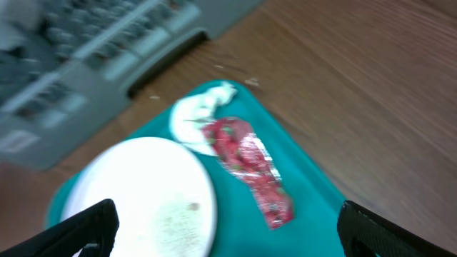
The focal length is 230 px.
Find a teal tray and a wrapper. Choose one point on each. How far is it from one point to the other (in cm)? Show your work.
Teal tray: at (307, 238), depth ~ 24.3 cm
Wrapper: at (232, 138), depth ~ 26.7 cm
Gap in the image plane ~ 13.0 cm
Depth gap = 26.7 - 24.3 = 2.4 cm
Straight-line distance = sqrt(gap in the image plane**2 + depth gap**2) = sqrt(13.0**2 + 2.4**2) = 13.2 cm
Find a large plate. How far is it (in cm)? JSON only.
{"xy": [146, 173], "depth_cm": 29.6}
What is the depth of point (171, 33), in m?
0.31
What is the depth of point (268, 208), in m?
0.25
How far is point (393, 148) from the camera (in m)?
0.26
